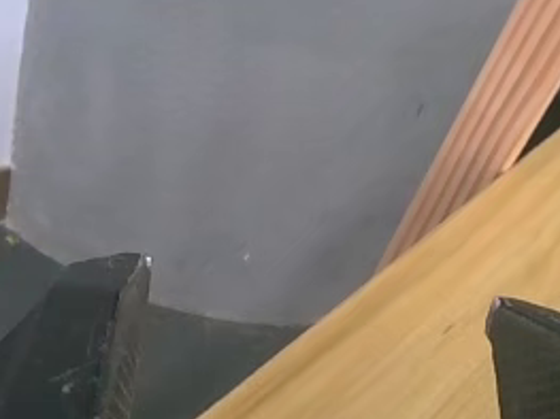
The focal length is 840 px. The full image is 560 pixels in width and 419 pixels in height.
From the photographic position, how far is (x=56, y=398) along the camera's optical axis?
0.067m

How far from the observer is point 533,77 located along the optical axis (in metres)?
0.534

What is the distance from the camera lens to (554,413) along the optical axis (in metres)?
0.084

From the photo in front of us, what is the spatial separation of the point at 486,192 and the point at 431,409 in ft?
0.540

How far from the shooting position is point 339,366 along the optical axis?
353 millimetres

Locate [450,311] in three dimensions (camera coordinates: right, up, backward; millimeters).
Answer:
(79, -48, -388)

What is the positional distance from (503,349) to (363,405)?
24.6 cm

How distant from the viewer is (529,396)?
0.092m

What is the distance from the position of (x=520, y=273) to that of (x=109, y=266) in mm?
355

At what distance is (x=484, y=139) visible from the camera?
0.511 m

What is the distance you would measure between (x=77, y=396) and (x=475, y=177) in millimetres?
459

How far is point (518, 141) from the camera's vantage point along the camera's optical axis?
510 millimetres

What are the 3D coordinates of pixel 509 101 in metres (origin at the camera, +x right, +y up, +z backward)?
(0.145, 0.068, -0.530)

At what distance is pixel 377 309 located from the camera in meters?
0.383

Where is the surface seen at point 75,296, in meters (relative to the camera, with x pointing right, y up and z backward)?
(-0.020, -0.009, -0.081)

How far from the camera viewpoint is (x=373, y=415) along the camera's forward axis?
33.4cm
